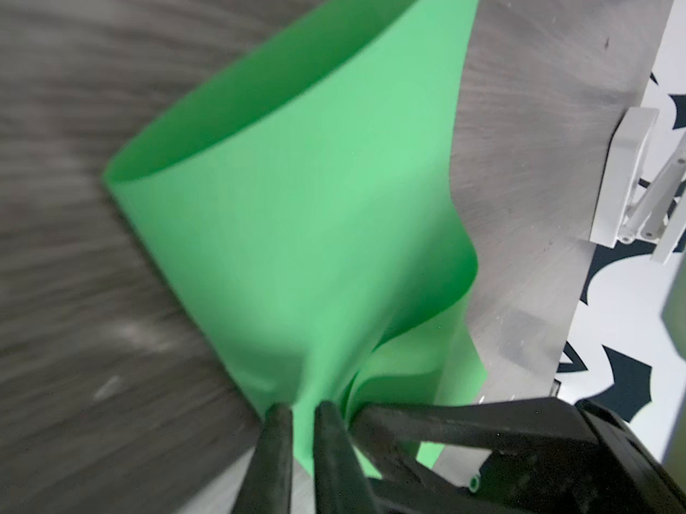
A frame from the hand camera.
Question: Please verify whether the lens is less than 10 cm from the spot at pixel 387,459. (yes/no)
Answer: No

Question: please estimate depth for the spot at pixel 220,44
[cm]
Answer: 5.5

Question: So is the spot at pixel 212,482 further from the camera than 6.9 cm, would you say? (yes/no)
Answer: Yes

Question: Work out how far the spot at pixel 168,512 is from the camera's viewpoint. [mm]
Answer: 83

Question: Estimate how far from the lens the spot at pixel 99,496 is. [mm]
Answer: 67

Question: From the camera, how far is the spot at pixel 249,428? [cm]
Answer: 9.6

